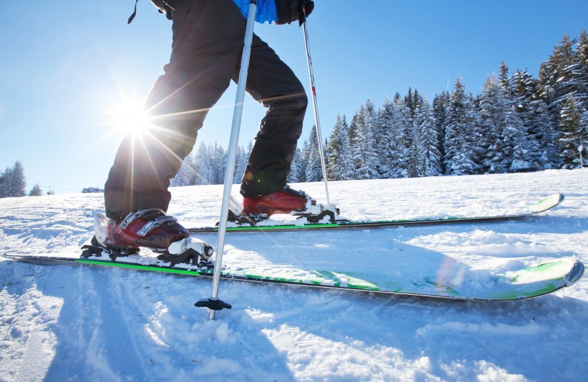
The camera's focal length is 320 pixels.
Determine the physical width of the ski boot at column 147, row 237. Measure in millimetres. About 122mm
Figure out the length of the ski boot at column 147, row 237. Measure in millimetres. About 306mm
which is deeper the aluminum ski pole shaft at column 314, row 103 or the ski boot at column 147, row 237 The aluminum ski pole shaft
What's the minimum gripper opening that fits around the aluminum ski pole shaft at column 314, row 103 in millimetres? About 16mm
